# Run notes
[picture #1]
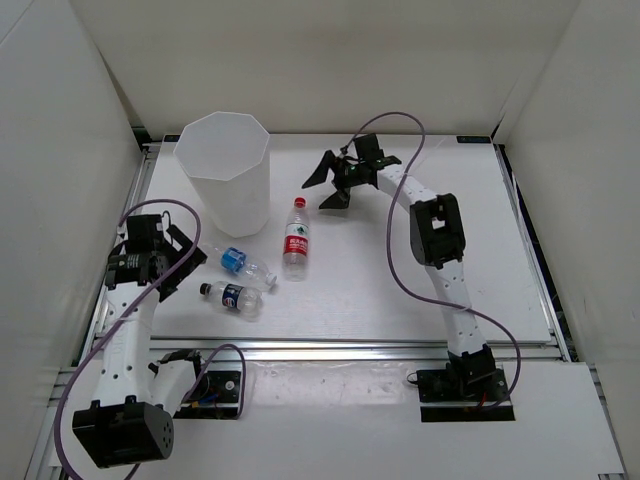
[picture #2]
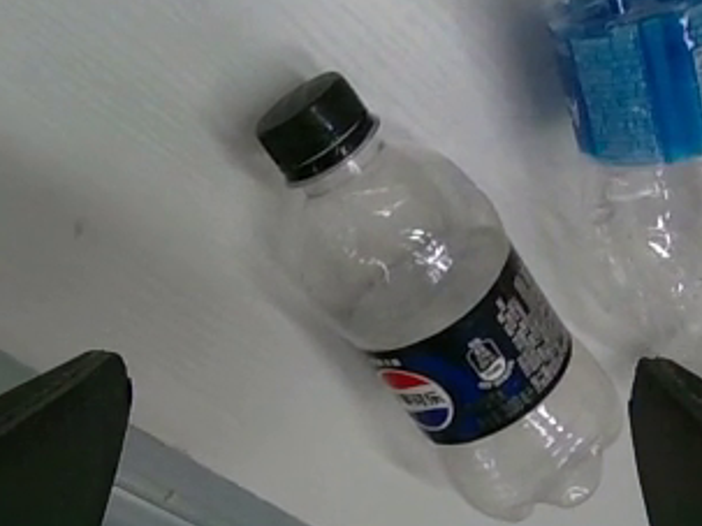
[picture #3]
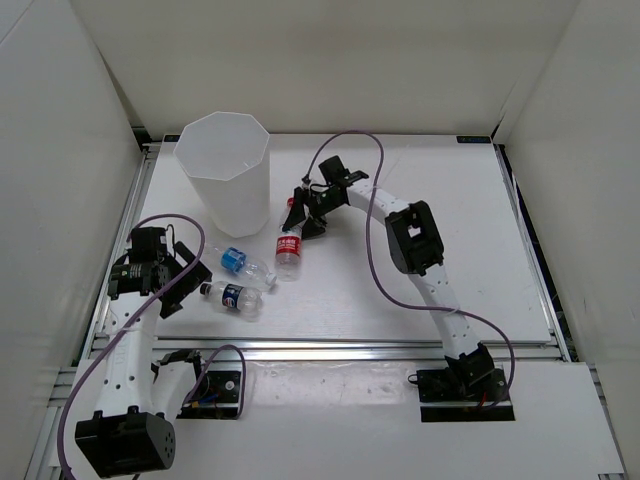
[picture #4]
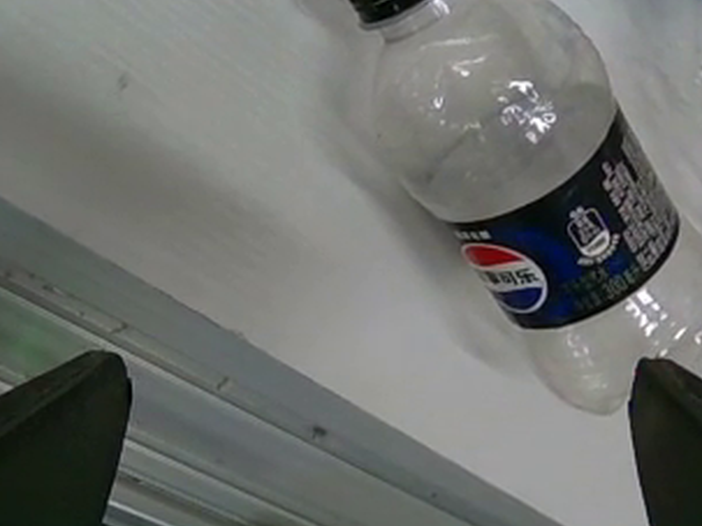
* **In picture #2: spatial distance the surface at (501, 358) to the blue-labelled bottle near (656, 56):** 94 mm.
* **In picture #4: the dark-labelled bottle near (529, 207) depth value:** 225 mm.
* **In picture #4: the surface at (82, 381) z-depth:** 135 mm.
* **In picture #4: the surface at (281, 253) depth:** 276 mm.
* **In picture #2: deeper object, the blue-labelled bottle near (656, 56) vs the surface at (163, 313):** The surface at (163, 313).
